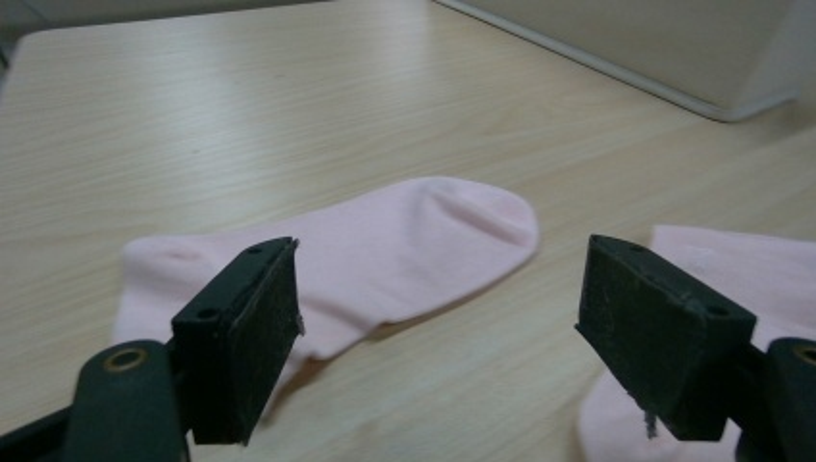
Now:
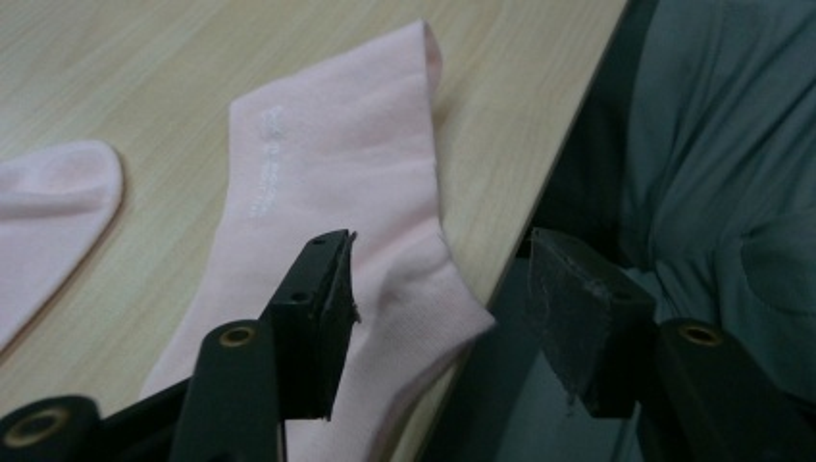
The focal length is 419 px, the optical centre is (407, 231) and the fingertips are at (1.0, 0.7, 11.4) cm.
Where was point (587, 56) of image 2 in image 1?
out of view
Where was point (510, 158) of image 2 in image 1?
out of view
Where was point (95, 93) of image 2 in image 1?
[510, 161]
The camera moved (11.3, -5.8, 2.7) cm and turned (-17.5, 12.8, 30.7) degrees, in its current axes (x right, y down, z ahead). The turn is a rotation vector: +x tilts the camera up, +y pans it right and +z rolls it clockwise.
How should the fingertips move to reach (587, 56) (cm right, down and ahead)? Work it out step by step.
Same point in image 1: out of view, so can't triangulate
Depth: about 17.0 cm
Right of the camera = (x - centre x) * depth / focal length = (587 - 407) * 17.0 / 419 = 7.3 cm
Down from the camera = (y - centre y) * depth / focal length = (56 - 231) * 17.0 / 419 = -7.1 cm
Offset = (right, down, depth) - fingertips = (7.3, -7.1, 17.0) - (1.0, 0.7, 11.4) = (6.3, -7.8, 5.6) cm
Would closing now pinch that exact spot? no
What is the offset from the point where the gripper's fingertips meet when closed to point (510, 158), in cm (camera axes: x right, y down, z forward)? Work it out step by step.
Same point in image 1: out of view, so can't triangulate
Depth: about 15.2 cm
Right of the camera = (x - centre x) * depth / focal length = (510 - 407) * 15.2 / 419 = 3.7 cm
Down from the camera = (y - centre y) * depth / focal length = (158 - 231) * 15.2 / 419 = -2.6 cm
Offset = (right, down, depth) - fingertips = (3.7, -2.6, 15.2) - (1.0, 0.7, 11.4) = (2.7, -3.3, 3.8) cm
Would closing now pinch that exact spot? no
